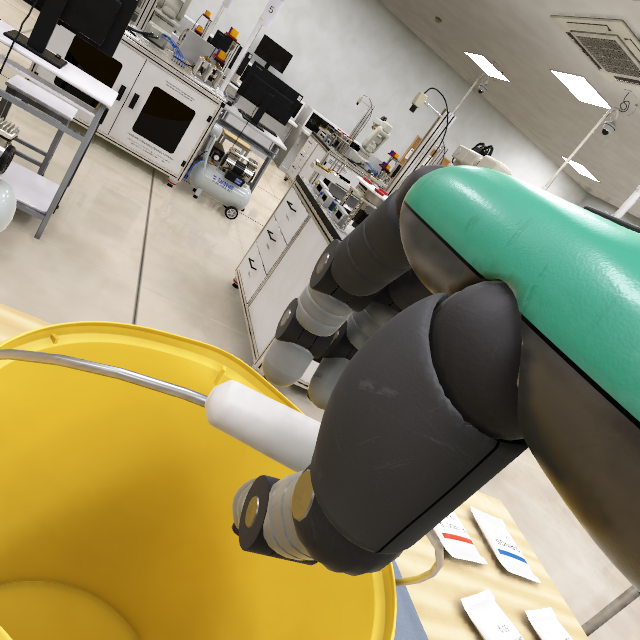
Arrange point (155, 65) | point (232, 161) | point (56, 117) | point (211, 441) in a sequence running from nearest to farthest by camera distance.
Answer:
point (211, 441) → point (56, 117) → point (155, 65) → point (232, 161)

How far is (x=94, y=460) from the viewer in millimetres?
434

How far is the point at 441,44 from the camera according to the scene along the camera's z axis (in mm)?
8300

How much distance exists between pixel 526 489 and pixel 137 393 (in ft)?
13.062

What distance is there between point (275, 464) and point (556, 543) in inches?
141.18

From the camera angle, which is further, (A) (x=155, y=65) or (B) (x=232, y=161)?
(B) (x=232, y=161)

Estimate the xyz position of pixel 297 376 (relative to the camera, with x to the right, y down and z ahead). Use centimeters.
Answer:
(-1.0, 2.4, 22.7)

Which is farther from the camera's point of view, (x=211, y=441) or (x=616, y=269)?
(x=211, y=441)

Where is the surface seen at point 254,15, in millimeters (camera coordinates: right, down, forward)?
(-1004, -4668, 8201)

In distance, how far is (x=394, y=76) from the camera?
29.941ft

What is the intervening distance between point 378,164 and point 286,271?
6.075 m

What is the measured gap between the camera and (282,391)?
2.829m

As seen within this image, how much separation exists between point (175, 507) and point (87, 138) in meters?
2.344

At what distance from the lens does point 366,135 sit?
31.298 feet

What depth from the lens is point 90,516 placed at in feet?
1.508

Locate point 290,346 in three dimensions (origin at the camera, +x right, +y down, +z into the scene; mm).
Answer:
(-12, 11, 221)

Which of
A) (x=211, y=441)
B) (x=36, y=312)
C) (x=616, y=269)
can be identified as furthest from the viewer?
(x=36, y=312)

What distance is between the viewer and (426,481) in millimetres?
103

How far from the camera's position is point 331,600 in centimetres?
36.7

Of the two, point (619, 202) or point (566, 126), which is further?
point (619, 202)

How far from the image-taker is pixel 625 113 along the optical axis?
5.614 m

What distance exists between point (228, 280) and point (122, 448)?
3.236 m

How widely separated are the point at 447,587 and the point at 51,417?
69.8 centimetres
